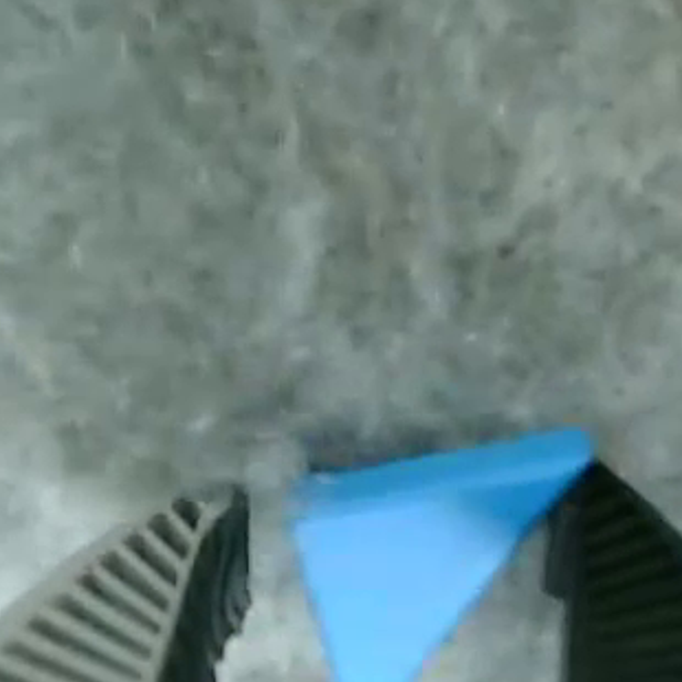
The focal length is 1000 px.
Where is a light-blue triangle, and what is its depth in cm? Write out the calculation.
Pixel: (408, 573)
Edge pixels: (329, 471), (482, 593)
Span in the image = sqrt((482 - 329)^2 + (593 - 471)^2) = 196 px
Actual span ≈ 2.3 cm
Distance from the camera = focal length * actual span / span in the image = 1000 * 2.3 / 196 = 11.7 cm
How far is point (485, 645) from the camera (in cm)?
12.9
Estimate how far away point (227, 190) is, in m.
0.104
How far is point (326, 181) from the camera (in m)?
0.104
